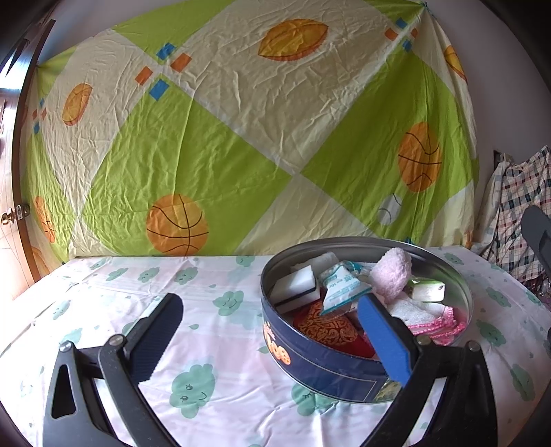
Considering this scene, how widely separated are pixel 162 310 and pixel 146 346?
0.070ft

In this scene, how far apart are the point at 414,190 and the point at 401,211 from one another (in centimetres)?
6.1

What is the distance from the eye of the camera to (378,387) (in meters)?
0.11

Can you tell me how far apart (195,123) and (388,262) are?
387mm

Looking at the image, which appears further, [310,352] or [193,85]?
[193,85]

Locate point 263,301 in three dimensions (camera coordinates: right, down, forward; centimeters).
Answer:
(-0.5, 6.4, 19.7)

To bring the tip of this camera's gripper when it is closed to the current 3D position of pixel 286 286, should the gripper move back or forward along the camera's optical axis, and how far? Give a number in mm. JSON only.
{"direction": "forward", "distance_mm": 113}

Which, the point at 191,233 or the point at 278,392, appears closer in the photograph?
the point at 278,392

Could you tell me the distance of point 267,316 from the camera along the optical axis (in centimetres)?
19.1

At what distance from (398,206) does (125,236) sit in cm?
63.1

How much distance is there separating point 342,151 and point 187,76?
0.34 metres

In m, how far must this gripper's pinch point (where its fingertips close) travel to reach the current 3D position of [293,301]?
0.11

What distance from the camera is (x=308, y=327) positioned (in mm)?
191

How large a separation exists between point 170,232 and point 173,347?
0.883 feet

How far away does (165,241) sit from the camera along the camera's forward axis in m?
0.43

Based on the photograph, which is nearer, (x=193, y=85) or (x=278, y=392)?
(x=278, y=392)

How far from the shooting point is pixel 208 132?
1.122ft

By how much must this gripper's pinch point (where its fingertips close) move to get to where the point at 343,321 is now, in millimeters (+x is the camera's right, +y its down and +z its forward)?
(75, 52, 60)

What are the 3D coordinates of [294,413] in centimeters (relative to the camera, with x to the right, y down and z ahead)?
(2.2, 15.2, 13.0)

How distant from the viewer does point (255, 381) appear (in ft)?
0.55

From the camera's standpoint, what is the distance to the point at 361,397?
0.12 meters

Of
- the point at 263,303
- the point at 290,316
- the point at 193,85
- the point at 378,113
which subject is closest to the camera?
the point at 263,303

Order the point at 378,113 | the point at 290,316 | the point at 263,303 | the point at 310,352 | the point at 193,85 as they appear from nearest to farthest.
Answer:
the point at 310,352
the point at 263,303
the point at 290,316
the point at 193,85
the point at 378,113

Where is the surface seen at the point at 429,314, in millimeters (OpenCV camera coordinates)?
(167, 83, 160)

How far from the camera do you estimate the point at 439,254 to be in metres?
0.38

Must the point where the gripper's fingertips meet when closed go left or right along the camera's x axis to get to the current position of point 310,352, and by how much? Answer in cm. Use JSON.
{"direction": "right", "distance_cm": 3.1}

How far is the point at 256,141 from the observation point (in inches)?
13.82
